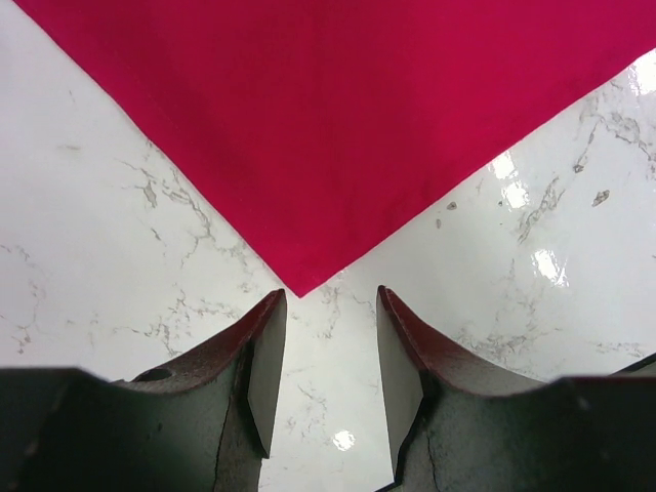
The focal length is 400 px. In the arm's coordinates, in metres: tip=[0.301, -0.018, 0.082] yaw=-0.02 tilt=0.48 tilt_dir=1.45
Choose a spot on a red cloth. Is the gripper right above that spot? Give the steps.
Red cloth: pixel (322, 118)
Going straight down, the gripper lands at: (323, 230)
Offset right in the picture ≈ 0.001 m
Offset up in the picture ≈ 0.057 m
Picture right, in the arm's axes = (cos(yaw), sin(yaw)) = (cos(-0.02), sin(-0.02)) = (1.000, -0.020)
Picture up, in the arm's axes = (-sin(yaw), cos(yaw)) = (0.020, 1.000)
Move = offset right * picture right + offset up * picture up = 0.001 * (1.000, -0.020) + 0.057 * (0.020, 1.000) = (0.002, 0.057) m
Target = tip + move = (0.301, -0.018) + (0.002, 0.057) = (0.303, 0.039) m
Length of the move = sqrt(0.002^2 + 0.057^2) = 0.057 m
Lined up (within 0.02 m)? 0.057 >= 0.02, so no
